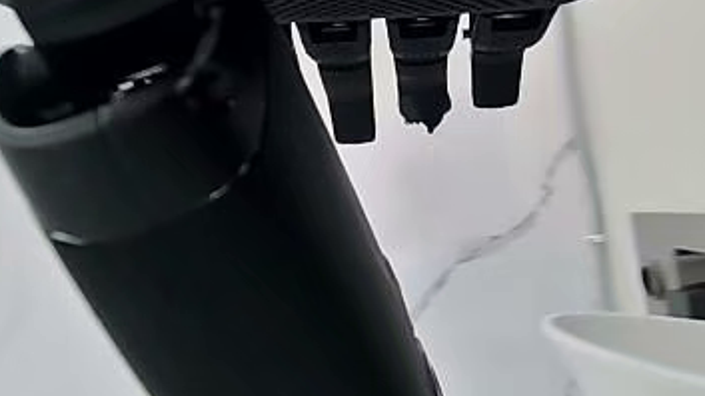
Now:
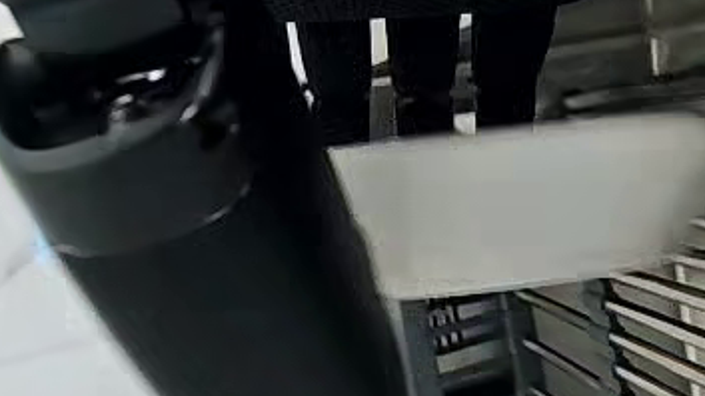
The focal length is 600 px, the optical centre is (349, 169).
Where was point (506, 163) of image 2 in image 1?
out of view
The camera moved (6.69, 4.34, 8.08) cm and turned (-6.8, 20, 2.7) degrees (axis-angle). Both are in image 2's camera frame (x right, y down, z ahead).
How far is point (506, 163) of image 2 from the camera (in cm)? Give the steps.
Match in image 1: out of view, so can't triangulate
Depth by eye ≈ 12.8 cm
